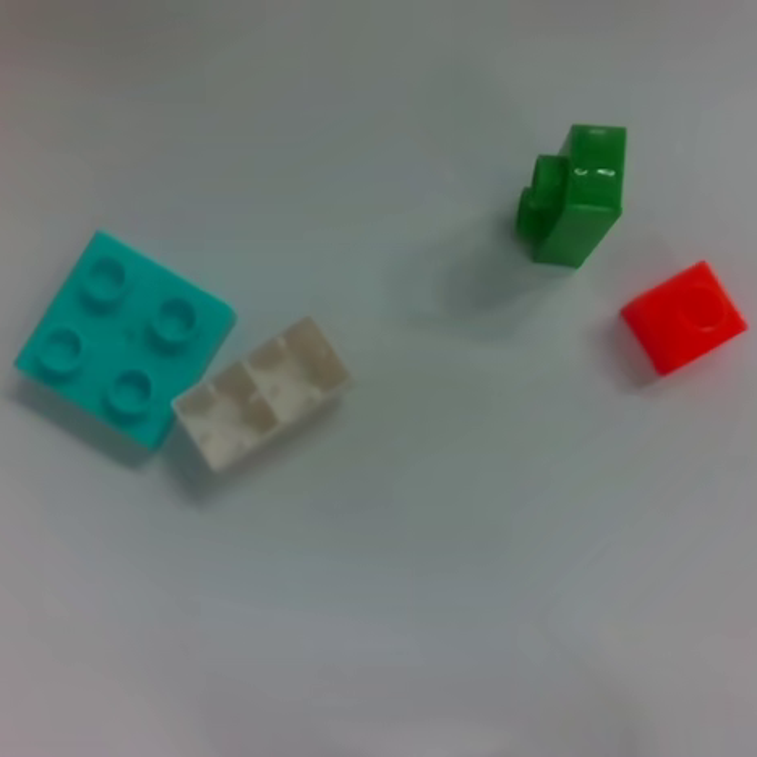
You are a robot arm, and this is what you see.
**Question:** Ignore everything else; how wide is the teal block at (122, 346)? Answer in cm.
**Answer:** Somewhere near 3.1 centimeters.

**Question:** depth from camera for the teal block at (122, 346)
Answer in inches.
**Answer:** The depth is 7.4 inches.

